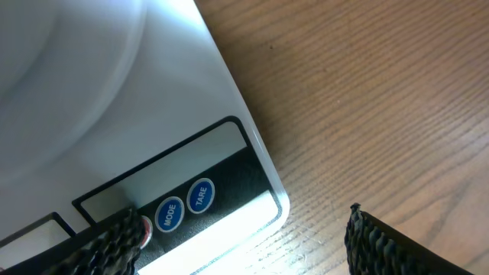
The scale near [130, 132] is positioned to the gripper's left.
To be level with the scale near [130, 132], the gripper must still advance 0.4 in.
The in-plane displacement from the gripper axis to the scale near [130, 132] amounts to 1.6 in to the left and 1.4 in up.
